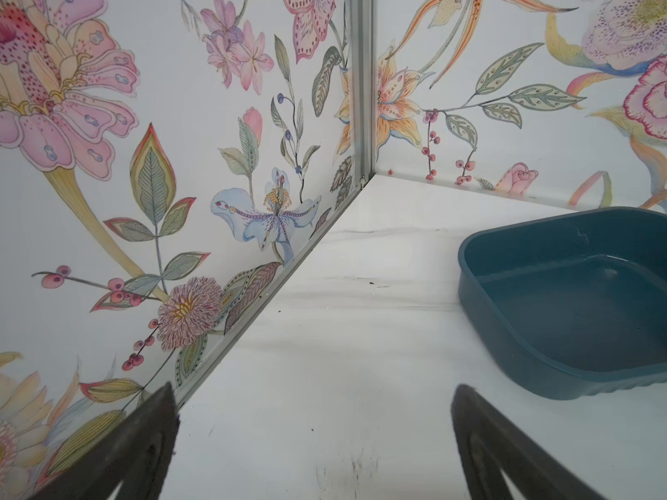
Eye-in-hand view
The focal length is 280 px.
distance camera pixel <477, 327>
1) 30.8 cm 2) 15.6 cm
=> 1)
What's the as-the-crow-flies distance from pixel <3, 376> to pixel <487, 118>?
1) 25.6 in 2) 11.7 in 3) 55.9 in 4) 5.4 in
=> 1)
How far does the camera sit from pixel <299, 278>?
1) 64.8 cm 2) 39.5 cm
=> 2)
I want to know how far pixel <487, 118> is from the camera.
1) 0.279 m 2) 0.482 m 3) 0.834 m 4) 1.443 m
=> 2)
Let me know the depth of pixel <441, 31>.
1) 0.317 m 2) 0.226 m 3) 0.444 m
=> 3)
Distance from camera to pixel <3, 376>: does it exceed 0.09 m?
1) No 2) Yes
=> 2)
